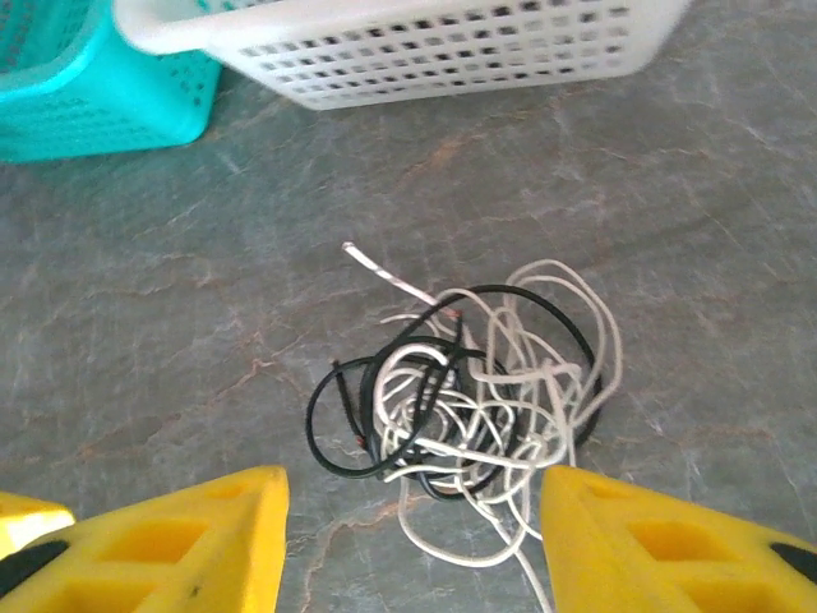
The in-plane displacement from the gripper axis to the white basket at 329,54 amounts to 38 millimetres to the left and 75 millimetres up.
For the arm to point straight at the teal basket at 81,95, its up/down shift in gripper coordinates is 58 millimetres up.
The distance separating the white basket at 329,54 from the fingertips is 198 millimetres.
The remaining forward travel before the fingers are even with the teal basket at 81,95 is 194 millimetres.
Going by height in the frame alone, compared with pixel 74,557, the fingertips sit higher.
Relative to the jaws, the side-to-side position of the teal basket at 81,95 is 164 millimetres to the left.
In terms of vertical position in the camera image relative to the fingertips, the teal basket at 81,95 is further up.
